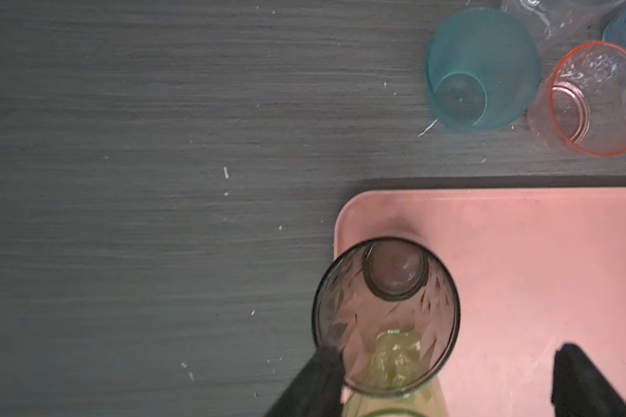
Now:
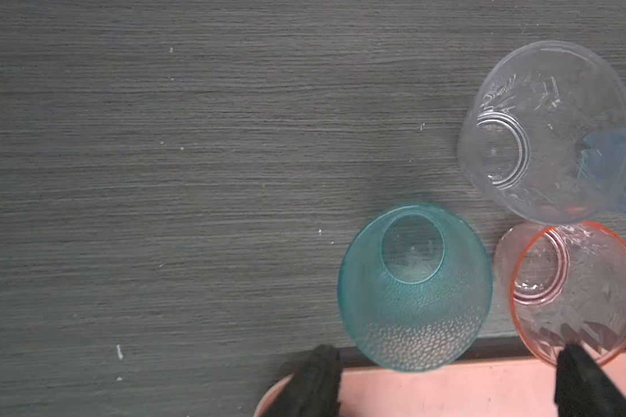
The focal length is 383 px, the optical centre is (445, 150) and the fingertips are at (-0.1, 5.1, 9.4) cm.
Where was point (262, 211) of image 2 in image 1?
[338, 66]
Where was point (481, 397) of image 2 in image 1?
[517, 221]
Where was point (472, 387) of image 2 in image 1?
[509, 213]
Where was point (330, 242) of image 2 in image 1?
[393, 93]
